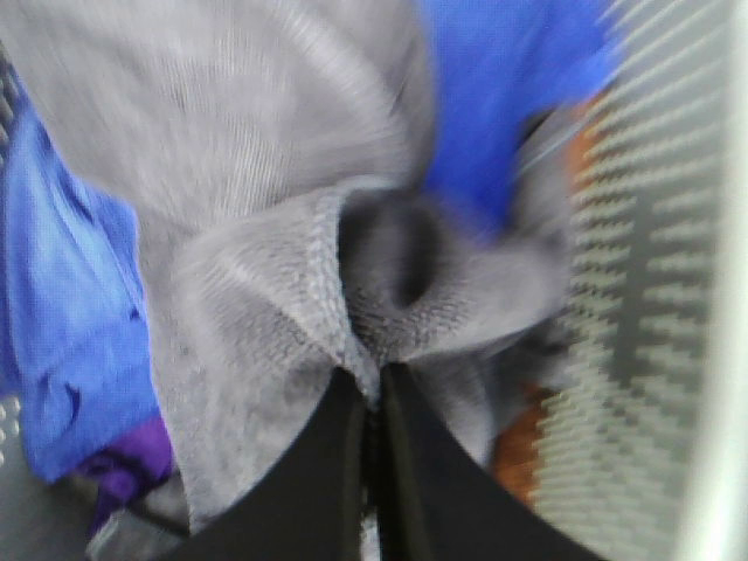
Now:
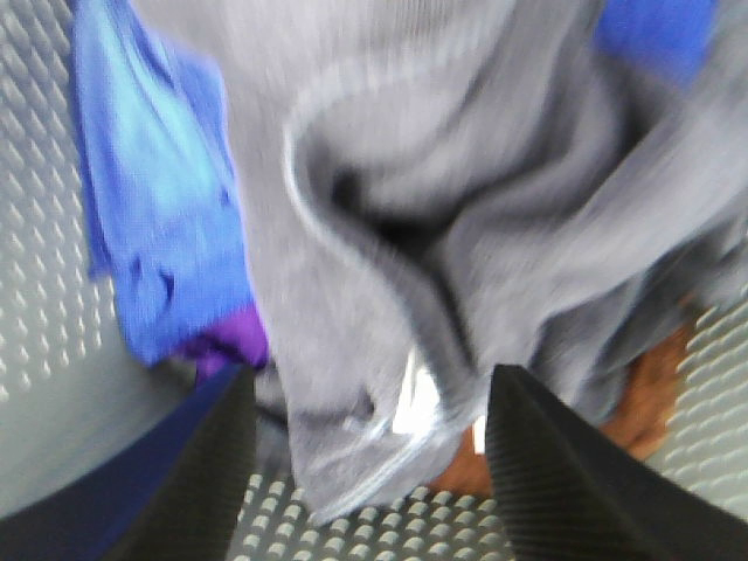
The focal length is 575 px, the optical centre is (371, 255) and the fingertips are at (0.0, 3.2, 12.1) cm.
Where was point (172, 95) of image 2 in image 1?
[90, 226]
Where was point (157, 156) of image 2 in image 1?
[72, 278]
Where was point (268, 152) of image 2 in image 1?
[172, 272]
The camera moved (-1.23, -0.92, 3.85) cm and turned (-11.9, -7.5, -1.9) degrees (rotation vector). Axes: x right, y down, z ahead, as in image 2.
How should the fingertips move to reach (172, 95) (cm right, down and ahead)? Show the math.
Same point in image 1: (90, 226)
Lens distortion: small
With the camera's turn undone = (90, 226) rotated by (11.9, 7.5, 1.9) degrees = (174, 100)
Disparity in y = 100 − 95 = 5 px, too small to triangulate
Depth by eye ≈ 19.8 cm
Right of the camera = (x − centre x) × depth ÷ focal length = (172 − 371) × 19.8 ÷ 575 = -6.9 cm
Down from the camera = (y − centre y) × depth ÷ focal length = (95 − 255) × 19.8 ÷ 575 = -5.5 cm
From the fingertips = (right, down, depth) − fingertips = (-6.9, -5.5, 19.8) − (0.0, 3.2, 12.1) = (-6.9, -8.7, 7.7) cm
Would the fingertips close on that exact spot? no
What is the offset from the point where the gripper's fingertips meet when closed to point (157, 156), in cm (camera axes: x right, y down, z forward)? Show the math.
Same point in image 1: (72, 278)
Lens distortion: small
With the camera's turn undone = (72, 278) rotated by (11.9, 7.5, 1.9) degrees = (160, 151)
Disparity in y = 151 − 156 = -5 px, too small to triangulate
Depth by eye ≈ 21.9 cm
Right of the camera = (x − centre x) × depth ÷ focal length = (157 − 371) × 21.9 ÷ 575 = -8.2 cm
Down from the camera = (y − centre y) × depth ÷ focal length = (156 − 255) × 21.9 ÷ 575 = -3.8 cm
From the fingertips = (right, down, depth) − fingertips = (-8.2, -3.8, 21.9) − (0.0, 3.2, 12.1) = (-8.2, -7.0, 9.8) cm
Would the fingertips close on that exact spot? no
